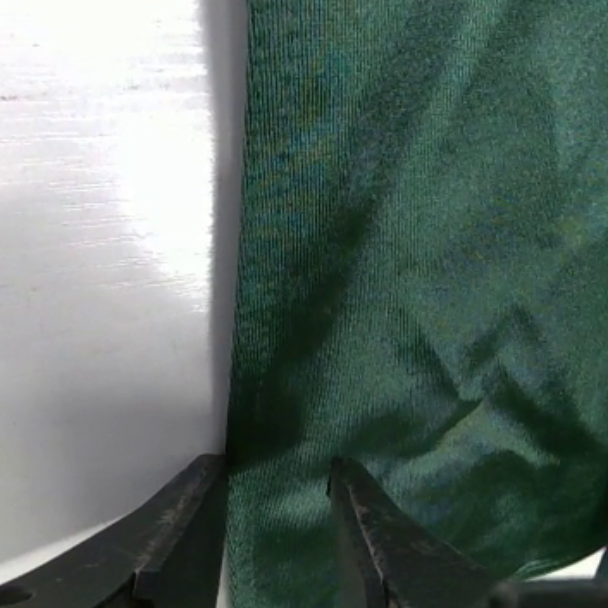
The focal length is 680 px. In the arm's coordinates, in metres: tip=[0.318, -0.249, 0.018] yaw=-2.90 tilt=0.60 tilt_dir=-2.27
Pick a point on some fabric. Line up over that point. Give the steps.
Fabric: pixel (495, 161)
Going straight down, the gripper lands at: (265, 455)
Gap right in the picture ~ 0.058 m
Gap up in the picture ~ 0.059 m
Picture right, in the arm's axes = (cos(yaw), sin(yaw)) = (cos(-2.90), sin(-2.90)) = (-0.971, -0.239)
Picture up, in the arm's axes = (-sin(yaw), cos(yaw)) = (0.239, -0.971)
Move = gap right * picture right + gap up * picture up = 0.058 * (-0.971, -0.239) + 0.059 * (0.239, -0.971) = (-0.042, -0.071) m
Goal = tip + move = (0.318, -0.249) + (-0.042, -0.071) = (0.276, -0.320) m
Length of the move = sqrt((-0.042)**2 + (-0.071)**2) = 0.082 m
Lined up before the move (within 0.02 m)? 0.082 >= 0.02, so no
